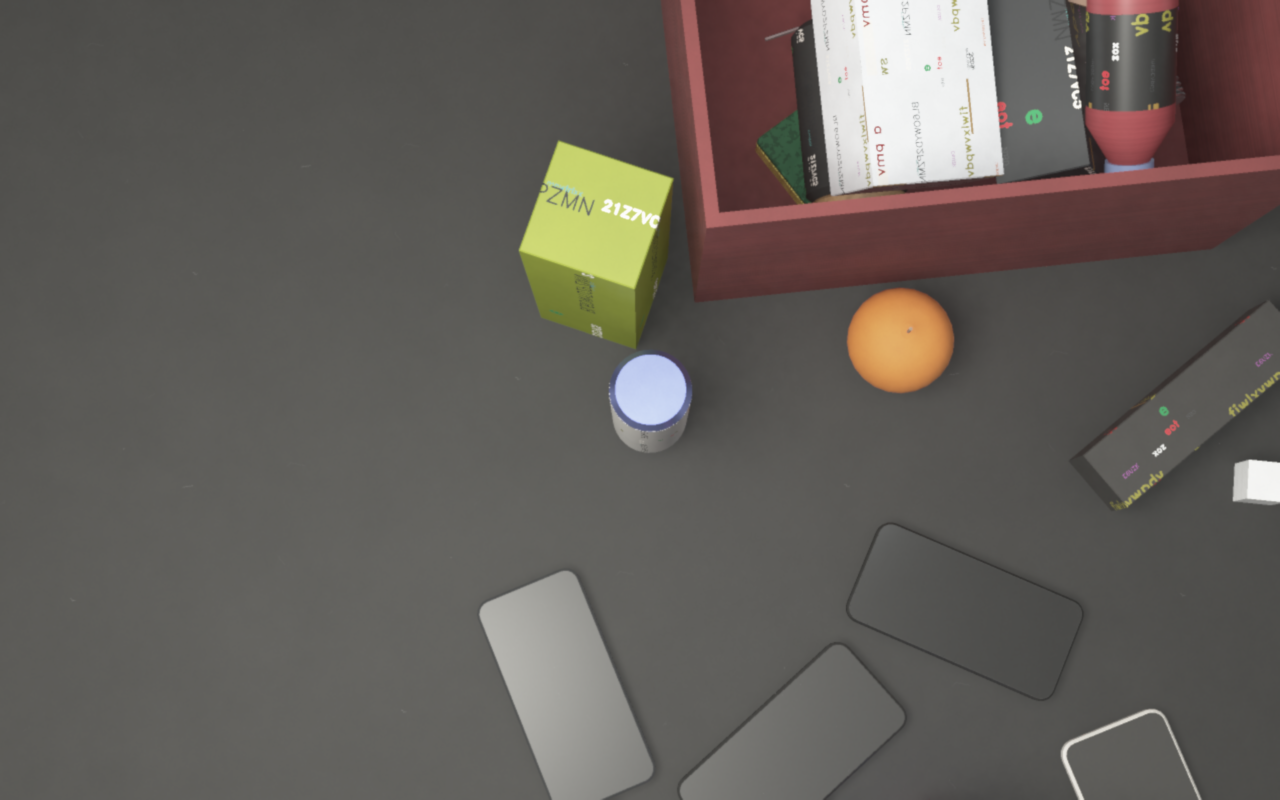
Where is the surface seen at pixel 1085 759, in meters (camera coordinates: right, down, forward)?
(0.309, 0.249, 1.098)

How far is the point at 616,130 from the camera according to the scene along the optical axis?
1170 millimetres

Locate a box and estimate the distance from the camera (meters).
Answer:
[1184,409], 1.101 meters

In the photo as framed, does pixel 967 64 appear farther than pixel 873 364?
No

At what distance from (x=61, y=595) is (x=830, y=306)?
23.09 inches

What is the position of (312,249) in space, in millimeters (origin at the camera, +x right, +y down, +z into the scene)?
(-239, -110, 1158)

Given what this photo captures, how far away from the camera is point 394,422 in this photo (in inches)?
44.90

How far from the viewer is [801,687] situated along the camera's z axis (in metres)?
1.11

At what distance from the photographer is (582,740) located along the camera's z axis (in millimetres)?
1101

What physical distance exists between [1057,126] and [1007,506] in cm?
27.9

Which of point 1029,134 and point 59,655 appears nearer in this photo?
point 1029,134

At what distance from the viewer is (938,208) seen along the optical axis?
947 mm

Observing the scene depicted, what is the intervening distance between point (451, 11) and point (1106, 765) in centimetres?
71.9

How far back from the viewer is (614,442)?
1138 millimetres

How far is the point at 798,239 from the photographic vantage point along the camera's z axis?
989 mm

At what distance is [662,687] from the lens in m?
1.11

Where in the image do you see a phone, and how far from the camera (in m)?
(802,735), 1.101 m

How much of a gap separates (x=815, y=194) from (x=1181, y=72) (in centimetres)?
29.8
